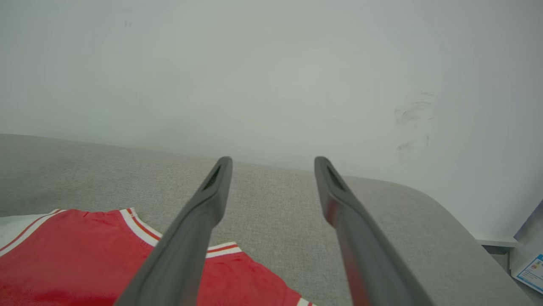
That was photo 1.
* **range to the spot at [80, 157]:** 14.8 inches
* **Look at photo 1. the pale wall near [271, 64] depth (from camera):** 20.0 inches
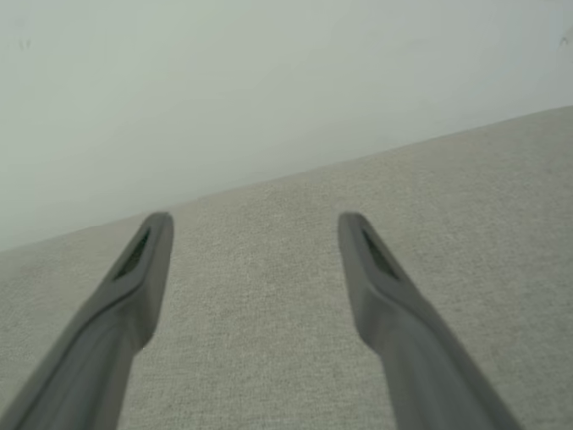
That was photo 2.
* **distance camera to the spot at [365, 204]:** 14.9 inches
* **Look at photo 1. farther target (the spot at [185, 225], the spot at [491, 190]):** The spot at [491, 190]
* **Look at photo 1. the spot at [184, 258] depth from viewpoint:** 2.4 inches
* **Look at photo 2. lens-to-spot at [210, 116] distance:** 25.1 inches
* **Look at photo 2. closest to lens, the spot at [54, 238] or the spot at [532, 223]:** The spot at [532, 223]
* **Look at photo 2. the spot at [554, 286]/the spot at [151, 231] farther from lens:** The spot at [554, 286]
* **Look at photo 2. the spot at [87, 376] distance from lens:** 2.5 inches
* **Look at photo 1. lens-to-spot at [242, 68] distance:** 20.4 inches
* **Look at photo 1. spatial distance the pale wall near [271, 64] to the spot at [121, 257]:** 18.5 inches
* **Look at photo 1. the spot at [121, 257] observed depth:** 8.0 inches
